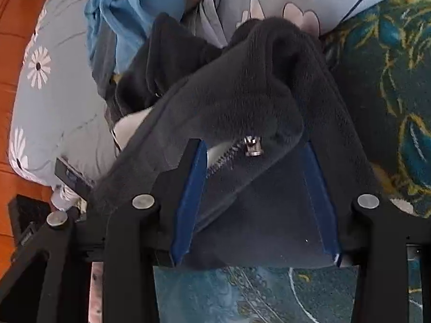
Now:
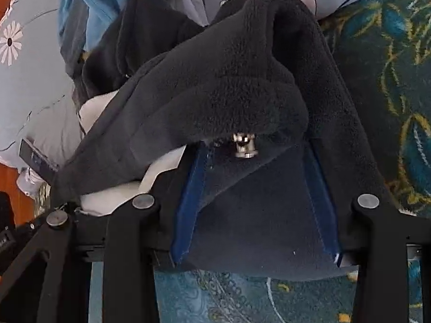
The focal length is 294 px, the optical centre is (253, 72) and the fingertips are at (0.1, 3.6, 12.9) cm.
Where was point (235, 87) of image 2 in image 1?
[242, 102]
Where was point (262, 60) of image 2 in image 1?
[262, 80]
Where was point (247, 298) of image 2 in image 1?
[272, 289]
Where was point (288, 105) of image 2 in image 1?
[284, 115]
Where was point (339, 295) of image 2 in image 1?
[352, 282]
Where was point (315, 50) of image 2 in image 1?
[310, 68]
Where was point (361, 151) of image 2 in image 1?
[356, 154]
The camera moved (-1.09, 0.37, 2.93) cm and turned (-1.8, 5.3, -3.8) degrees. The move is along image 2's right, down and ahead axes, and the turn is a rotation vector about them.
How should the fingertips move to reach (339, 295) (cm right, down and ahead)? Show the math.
In image 1: (352, 282)
Lens distortion: large, but it has little effect on this depth
Without the rotation = (352, 282) rotated by (1.8, -5.3, 3.8) degrees = (308, 269)
Disparity in x = 308 - 339 = -31 px
Pixels from centre = 308 - 253 = 55 px
Depth = (focal length * move right - pixels from centre * move ahead) / disparity = (294 * (-1.09) - 55 * 2.93) / (-31) = (-320.46 - 161.15) / (-31) = -481.61 / (-31) = 15.5 cm
Right of the camera ≈ 6.0 cm
Down from the camera ≈ 15.7 cm
From the fingertips = (right, down, depth) - fingertips = (6.0, 15.7, 15.5) - (0.1, 3.6, 12.9) = (5.9, 12.1, 2.6) cm
If I closed now, would that point be between the fingertips? no
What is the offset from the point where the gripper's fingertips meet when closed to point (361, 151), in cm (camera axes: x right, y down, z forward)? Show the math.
In image 1: (356, 154)
Lens distortion: large, but it has little effect on this depth
Without the rotation = (356, 154) rotated by (1.8, -5.3, 3.8) degrees = (321, 148)
Disparity in x = 321 - 361 = -40 px
Pixels from centre = 321 - 253 = 68 px
Depth = (focal length * move right - pixels from centre * move ahead) / disparity = (294 * (-1.09) - 68 * 2.93) / (-40) = (-320.46 - 199.24) / (-40) = -519.7 / (-40) = 13.0 cm
Right of the camera ≈ 5.2 cm
Down from the camera ≈ 3.8 cm
From the fingertips = (right, down, depth) - fingertips = (5.2, 3.8, 13.0) - (0.1, 3.6, 12.9) = (5.1, 0.2, 0.1) cm
If I closed now, would that point be between the fingertips? no
